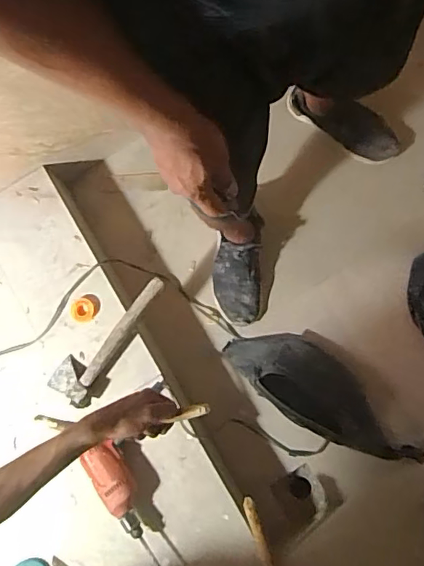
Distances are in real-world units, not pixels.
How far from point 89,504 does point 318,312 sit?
0.65 m

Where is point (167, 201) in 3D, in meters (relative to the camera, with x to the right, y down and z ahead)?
(-0.110, -0.204, 1.287)

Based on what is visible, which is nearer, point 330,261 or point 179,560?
point 179,560

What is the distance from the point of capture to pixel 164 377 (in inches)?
43.86

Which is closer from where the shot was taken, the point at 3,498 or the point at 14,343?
the point at 3,498

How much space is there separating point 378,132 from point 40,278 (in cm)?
84.4

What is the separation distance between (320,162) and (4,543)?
1084mm

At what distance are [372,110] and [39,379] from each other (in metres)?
0.96

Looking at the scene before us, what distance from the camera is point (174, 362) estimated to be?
3.994 ft

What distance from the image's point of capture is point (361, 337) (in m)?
1.22

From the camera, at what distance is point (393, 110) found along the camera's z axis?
1225 mm

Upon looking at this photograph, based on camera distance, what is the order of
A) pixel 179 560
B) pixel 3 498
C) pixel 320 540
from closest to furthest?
pixel 3 498 → pixel 179 560 → pixel 320 540

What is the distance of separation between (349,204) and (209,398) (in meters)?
0.57

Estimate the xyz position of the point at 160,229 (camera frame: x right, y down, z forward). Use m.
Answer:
(-0.129, -0.133, 1.288)

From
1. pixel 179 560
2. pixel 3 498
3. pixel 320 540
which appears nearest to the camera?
pixel 3 498

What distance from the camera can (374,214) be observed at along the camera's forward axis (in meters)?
1.24

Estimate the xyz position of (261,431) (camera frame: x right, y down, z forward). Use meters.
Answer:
(0.114, 0.342, 1.195)

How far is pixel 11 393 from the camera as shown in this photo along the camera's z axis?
1.12 metres

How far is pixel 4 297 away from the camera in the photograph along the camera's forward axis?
3.851ft

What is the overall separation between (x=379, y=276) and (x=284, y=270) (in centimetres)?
22.7

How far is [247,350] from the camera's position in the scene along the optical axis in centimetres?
118.4

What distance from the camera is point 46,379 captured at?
3.684ft

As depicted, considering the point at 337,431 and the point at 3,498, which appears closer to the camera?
the point at 3,498
